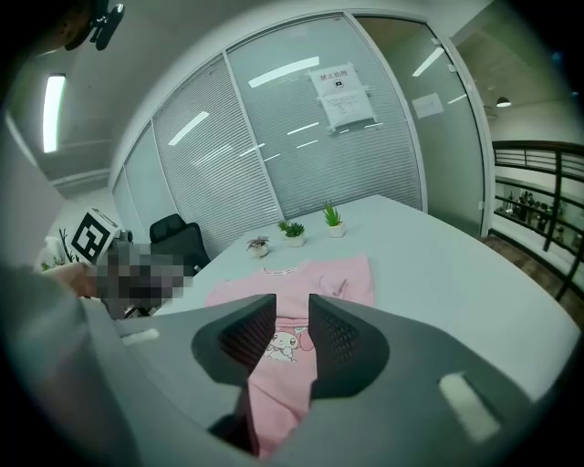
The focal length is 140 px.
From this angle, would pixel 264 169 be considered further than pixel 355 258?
Yes

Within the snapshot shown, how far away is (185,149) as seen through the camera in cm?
98.2

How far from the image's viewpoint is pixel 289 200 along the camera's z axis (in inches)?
39.55

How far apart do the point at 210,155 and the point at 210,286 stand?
3.460ft

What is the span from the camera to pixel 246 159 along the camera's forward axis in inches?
37.09

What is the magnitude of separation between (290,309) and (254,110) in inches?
46.95

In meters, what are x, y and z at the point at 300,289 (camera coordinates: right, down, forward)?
(0.018, 0.131, 0.280)

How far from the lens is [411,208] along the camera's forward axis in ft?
1.44

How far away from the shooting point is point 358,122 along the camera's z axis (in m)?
0.73

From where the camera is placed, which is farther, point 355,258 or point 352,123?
point 352,123

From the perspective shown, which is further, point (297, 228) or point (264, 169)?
point (264, 169)

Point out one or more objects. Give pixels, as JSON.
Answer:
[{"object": "cloth", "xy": [283, 384]}]

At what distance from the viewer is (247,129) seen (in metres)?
0.86

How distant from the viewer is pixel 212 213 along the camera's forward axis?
1167 mm

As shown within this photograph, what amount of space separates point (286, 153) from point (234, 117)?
1.700 feet

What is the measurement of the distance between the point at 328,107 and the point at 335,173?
18.07 inches

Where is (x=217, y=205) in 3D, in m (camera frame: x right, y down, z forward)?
(-0.658, -0.204, 1.126)

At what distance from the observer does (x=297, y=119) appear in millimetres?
795
